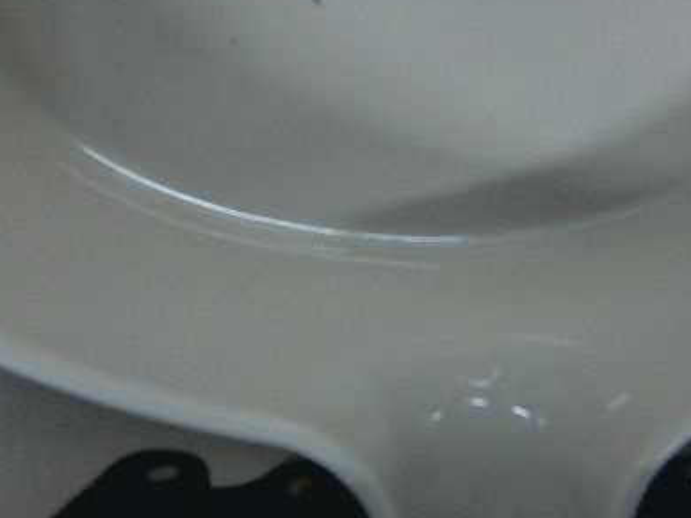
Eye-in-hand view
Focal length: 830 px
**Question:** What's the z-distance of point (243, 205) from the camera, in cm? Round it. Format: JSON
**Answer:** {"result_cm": 16}

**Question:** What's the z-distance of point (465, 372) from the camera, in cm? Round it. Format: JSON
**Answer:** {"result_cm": 12}

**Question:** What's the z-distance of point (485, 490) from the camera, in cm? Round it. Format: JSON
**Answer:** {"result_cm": 11}

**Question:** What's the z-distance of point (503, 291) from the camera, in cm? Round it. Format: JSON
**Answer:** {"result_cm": 14}

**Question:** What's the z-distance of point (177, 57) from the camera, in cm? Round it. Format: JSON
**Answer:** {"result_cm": 15}

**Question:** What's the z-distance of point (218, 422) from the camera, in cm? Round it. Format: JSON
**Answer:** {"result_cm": 11}

